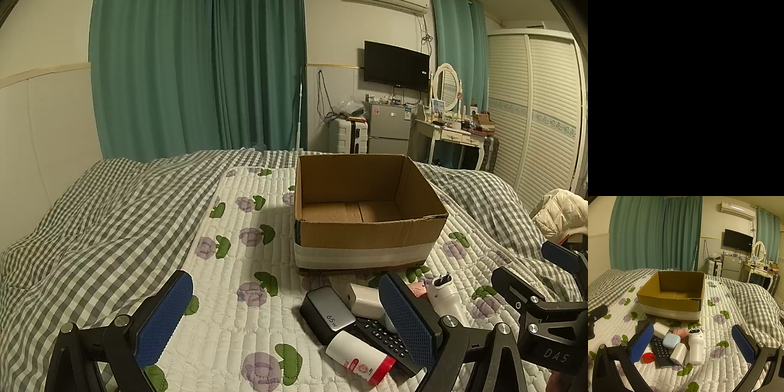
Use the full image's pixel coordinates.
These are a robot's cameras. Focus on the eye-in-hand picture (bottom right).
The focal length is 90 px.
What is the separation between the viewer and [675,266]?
2308mm

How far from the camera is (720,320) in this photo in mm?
301

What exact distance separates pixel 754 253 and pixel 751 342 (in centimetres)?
238.7

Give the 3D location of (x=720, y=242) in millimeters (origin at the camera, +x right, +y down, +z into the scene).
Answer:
(760, -1192, 1793)

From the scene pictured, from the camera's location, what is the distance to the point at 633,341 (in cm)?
6.5

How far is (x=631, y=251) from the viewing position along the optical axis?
114.6 centimetres

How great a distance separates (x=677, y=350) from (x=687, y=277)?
296mm

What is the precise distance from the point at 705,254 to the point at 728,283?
1732 mm

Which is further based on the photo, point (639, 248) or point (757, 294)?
point (639, 248)

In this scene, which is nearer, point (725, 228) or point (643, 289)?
point (643, 289)

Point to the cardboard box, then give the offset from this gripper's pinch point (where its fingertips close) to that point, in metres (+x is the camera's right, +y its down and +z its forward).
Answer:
(670, 304), offset (-0.054, -0.011, 0.135)

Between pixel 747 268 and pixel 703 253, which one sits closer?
pixel 747 268

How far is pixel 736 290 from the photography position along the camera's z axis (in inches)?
15.84

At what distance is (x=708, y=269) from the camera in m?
1.753

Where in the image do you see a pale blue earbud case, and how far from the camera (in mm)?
[671, 340], 235 mm

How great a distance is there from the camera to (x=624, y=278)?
47.2 cm

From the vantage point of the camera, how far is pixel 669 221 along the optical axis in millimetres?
1791

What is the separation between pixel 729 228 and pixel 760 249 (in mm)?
908

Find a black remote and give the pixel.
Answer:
(661, 351)

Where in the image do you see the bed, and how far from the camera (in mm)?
[723,369], 127 mm

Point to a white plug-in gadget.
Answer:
(695, 345)

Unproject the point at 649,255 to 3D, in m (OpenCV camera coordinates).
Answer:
(-0.722, -0.750, 1.601)
